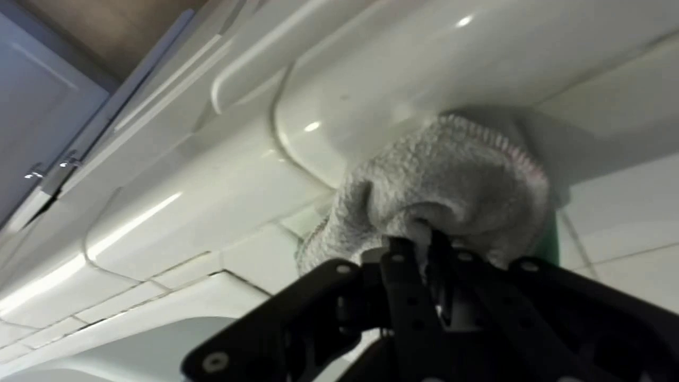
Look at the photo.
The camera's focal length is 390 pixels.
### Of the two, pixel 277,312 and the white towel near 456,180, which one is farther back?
Between the white towel near 456,180 and pixel 277,312, the one that lies farther from the camera is the white towel near 456,180.

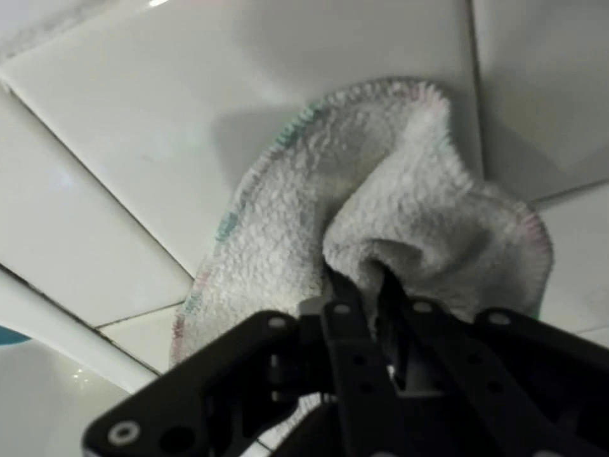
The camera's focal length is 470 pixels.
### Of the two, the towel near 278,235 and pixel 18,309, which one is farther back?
Between pixel 18,309 and the towel near 278,235, the one that lies farther from the camera is pixel 18,309.

